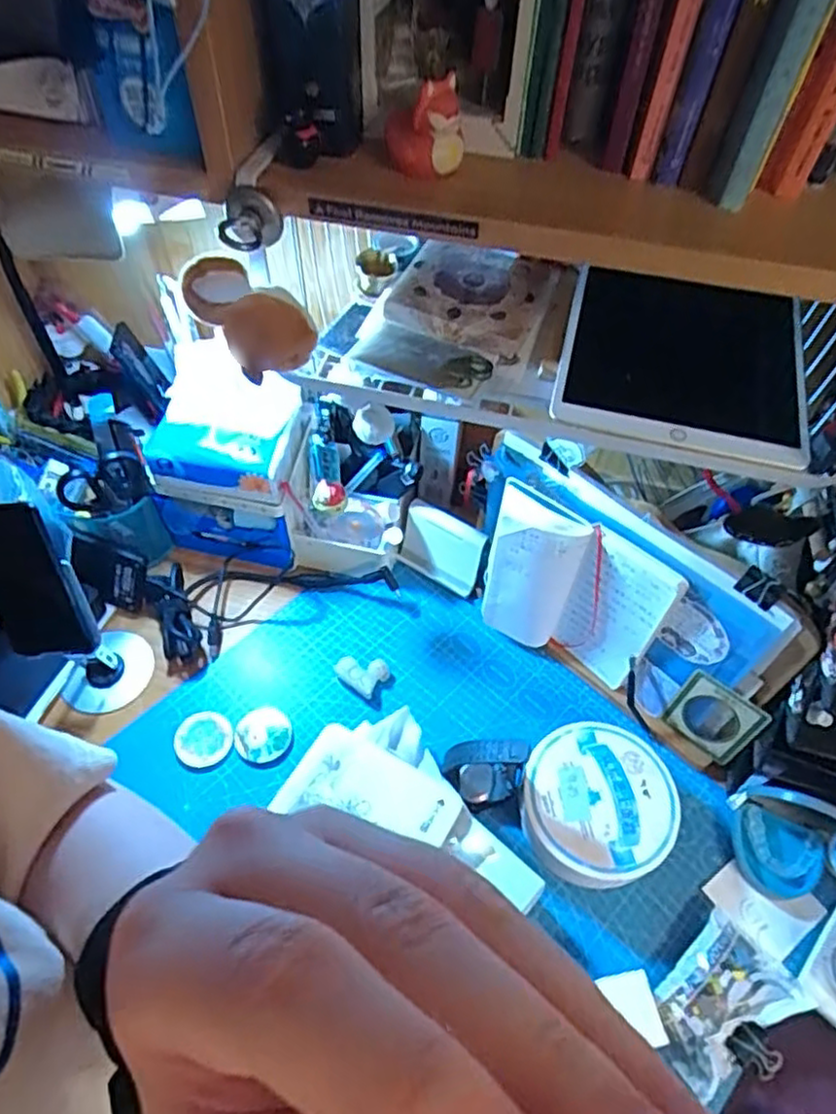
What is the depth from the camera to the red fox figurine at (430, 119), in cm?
38.9
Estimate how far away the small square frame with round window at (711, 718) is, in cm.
67.2
